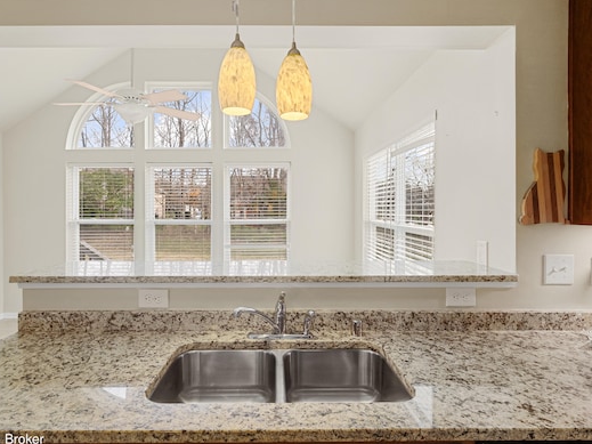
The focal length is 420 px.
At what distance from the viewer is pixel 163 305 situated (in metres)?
1.62

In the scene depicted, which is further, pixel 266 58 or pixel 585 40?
pixel 266 58

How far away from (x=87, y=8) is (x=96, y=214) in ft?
13.1

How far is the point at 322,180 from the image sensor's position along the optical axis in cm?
532

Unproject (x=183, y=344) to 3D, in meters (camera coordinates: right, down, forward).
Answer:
(-0.40, 0.43, 1.45)

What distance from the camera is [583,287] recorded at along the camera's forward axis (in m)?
1.72

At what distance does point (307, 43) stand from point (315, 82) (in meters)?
2.47

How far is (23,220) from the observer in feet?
16.7

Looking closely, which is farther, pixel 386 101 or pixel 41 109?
pixel 41 109

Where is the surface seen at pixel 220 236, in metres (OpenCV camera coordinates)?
(-0.95, 0.19, 5.21)

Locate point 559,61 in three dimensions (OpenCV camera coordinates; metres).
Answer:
(1.06, -0.65, 1.70)

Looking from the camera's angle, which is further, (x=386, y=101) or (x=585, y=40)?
(x=386, y=101)

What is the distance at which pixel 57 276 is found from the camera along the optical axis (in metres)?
1.58

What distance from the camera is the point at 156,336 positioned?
1533 millimetres

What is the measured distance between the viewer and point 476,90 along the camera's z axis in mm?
2042

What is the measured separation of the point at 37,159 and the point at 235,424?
5309mm

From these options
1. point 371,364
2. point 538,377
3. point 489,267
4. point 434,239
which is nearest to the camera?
point 538,377

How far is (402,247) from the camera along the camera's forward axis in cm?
350

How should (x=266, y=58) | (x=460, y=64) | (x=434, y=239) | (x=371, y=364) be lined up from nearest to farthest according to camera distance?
(x=371, y=364), (x=460, y=64), (x=434, y=239), (x=266, y=58)

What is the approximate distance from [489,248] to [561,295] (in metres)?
0.33

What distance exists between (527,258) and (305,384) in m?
1.02

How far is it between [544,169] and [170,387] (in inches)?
63.0

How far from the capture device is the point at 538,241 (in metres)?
1.72
